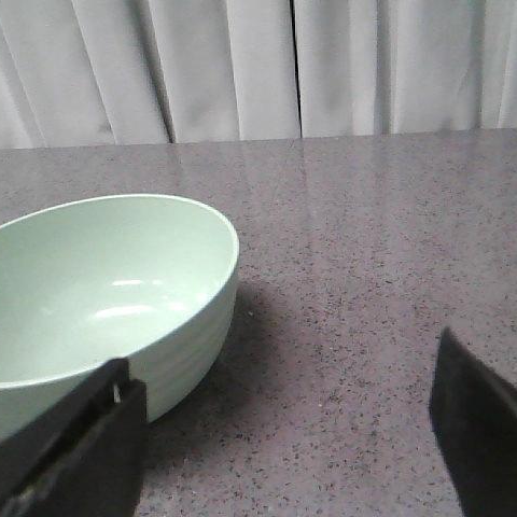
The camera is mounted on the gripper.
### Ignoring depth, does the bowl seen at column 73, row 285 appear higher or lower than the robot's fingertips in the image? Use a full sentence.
In the image, the bowl seen at column 73, row 285 appears higher than the robot's fingertips.

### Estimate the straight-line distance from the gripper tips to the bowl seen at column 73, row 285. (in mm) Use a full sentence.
From the fingertips, the distance to the bowl comes to 332 millimetres.

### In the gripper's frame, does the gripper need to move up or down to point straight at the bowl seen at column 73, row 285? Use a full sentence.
To aim directly at the bowl seen at column 73, row 285, the end effector must shift, in its own frame, down.

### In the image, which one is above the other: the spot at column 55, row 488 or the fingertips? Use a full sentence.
The fingertips appear above the spot at column 55, row 488 in the image.

